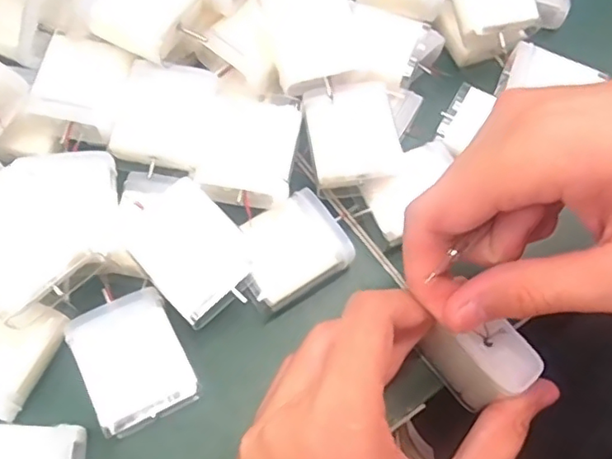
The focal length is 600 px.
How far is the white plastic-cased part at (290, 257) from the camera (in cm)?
27.6
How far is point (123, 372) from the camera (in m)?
0.240
